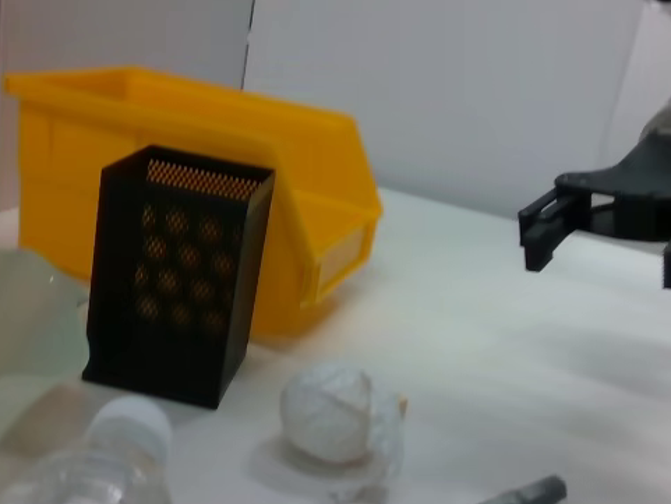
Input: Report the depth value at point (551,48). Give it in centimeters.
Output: It's roughly 89 centimeters from the lens.
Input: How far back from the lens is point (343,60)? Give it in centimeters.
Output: Somewhere near 95 centimeters.
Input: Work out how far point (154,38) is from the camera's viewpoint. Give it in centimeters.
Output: The depth is 78 centimeters.
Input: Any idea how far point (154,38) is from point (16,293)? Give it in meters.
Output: Close to 0.44 meters.
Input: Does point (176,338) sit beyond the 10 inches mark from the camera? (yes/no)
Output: yes
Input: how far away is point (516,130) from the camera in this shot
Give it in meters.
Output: I'd say 0.92 meters.
